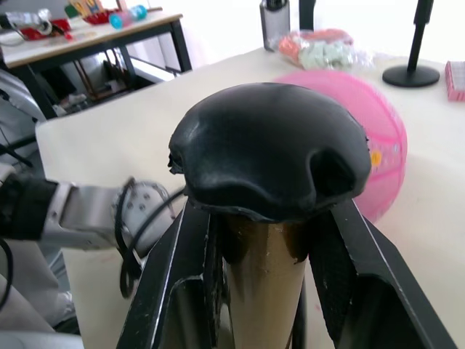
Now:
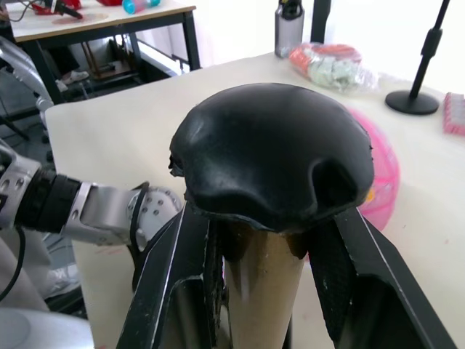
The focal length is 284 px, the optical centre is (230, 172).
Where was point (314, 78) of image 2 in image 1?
[306, 65]
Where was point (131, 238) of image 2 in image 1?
[117, 238]
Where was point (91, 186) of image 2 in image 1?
[72, 187]
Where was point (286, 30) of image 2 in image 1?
[273, 21]
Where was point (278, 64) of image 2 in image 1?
[269, 57]
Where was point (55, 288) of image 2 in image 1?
[67, 311]
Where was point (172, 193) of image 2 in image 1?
[159, 186]
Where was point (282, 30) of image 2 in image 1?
[268, 21]
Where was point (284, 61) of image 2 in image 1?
[274, 53]
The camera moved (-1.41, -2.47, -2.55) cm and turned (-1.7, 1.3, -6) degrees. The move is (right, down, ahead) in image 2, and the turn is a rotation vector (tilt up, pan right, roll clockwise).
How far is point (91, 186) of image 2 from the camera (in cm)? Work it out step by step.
Match in image 1: (72, 187)
Lens distortion: small
Corrected for the turn = (72, 187) rotated by (1.7, -1.3, 6) degrees = (63, 162)
Parallax in x = 63 - 91 = -28 px
Pixels from centre = 63 - 230 = -167 px
Depth = (focal length * move right - pixels from centre * move ahead) / parallax = (284 * (-1.41) - (-167) * (-2.55)) / (-28) = (-400.44 - 425.85) / (-28) = -826.29 / (-28) = 29.5 cm
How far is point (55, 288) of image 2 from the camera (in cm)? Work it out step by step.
Match in image 1: (67, 311)
Lens distortion: small
Corrected for the turn = (67, 311) rotated by (1.7, -1.3, 6) degrees = (47, 285)
Parallax in x = 47 - 55 = -8 px, too small to triangulate
Depth by eye: about 102.8 cm
